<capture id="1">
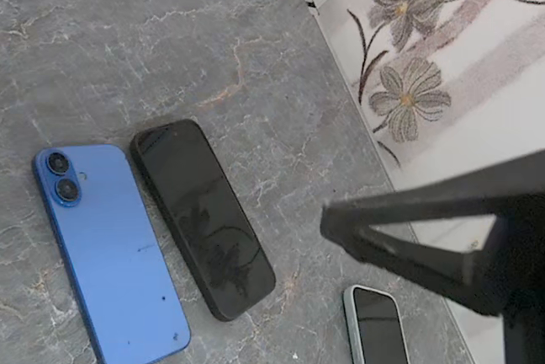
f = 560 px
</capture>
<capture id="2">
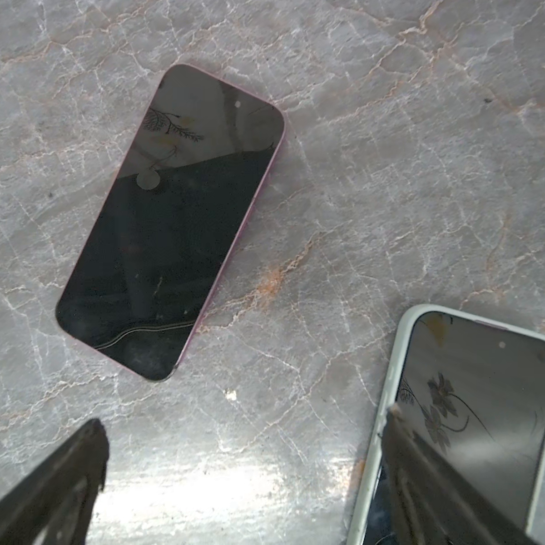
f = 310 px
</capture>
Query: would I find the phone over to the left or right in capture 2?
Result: Left
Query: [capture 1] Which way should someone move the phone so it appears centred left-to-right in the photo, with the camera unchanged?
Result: Right
